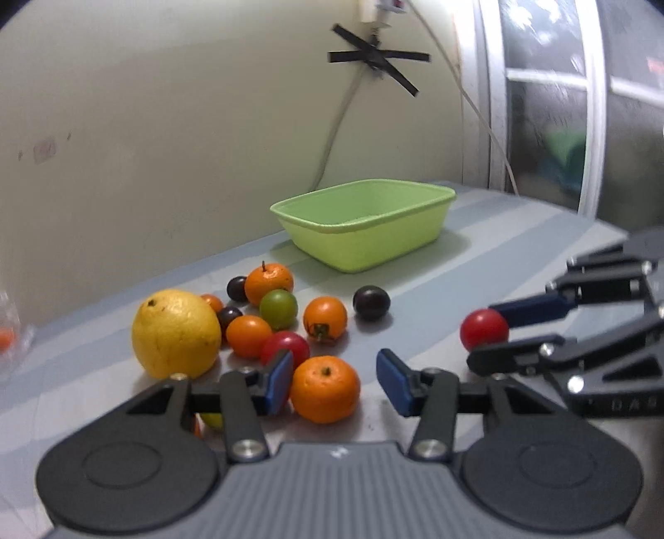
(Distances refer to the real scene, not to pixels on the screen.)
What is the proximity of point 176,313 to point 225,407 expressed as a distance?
0.394 feet

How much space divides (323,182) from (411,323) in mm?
312

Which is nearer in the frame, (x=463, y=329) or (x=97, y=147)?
(x=463, y=329)

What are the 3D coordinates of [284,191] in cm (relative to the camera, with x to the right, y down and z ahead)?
(-7.9, -13.3, 43.1)

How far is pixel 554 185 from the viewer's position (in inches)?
20.11

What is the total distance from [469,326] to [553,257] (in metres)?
0.201

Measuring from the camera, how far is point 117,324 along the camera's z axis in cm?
26.3

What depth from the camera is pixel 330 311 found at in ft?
0.676

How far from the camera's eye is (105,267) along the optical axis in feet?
1.044

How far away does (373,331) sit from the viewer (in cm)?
21.7

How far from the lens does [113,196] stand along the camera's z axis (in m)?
0.295

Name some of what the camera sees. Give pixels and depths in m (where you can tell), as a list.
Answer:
- big yellow citrus [176, 334]: 0.169 m
- red tomato [286, 343]
- orange mandarin [325, 389]: 0.150 m

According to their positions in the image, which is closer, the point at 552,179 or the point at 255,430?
the point at 255,430

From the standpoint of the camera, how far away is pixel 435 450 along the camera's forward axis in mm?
58

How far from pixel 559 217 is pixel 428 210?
0.861ft

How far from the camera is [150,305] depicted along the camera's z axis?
0.563 feet

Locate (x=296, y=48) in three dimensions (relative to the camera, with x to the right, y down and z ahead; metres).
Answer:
(-0.059, -0.331, 0.339)
